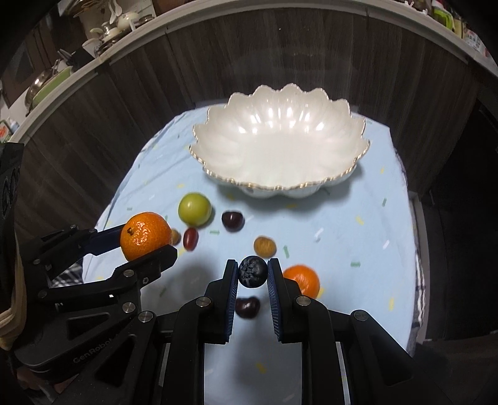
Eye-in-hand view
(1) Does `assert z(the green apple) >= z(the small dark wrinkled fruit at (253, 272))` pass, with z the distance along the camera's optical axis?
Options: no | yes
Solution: yes
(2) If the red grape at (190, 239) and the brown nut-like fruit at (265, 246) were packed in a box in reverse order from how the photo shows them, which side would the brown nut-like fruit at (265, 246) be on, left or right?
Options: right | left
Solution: left
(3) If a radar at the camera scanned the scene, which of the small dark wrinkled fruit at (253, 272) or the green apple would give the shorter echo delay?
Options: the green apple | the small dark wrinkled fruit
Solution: the small dark wrinkled fruit
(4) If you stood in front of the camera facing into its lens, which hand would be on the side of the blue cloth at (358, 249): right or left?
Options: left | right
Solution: left
